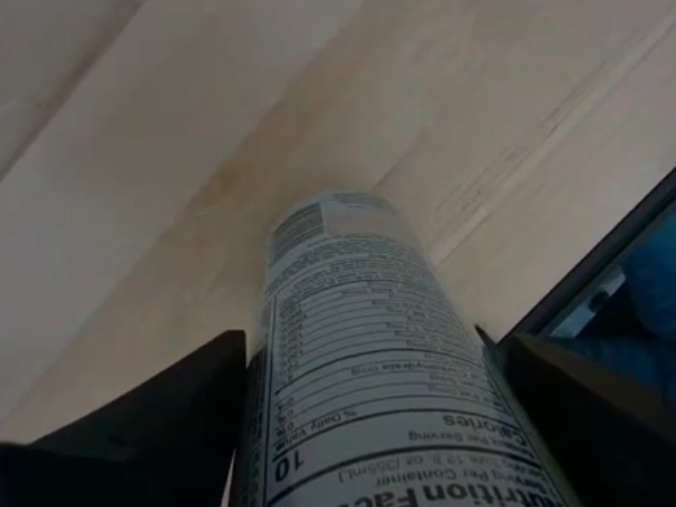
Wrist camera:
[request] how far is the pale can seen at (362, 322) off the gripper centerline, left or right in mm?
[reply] About 6 mm left.
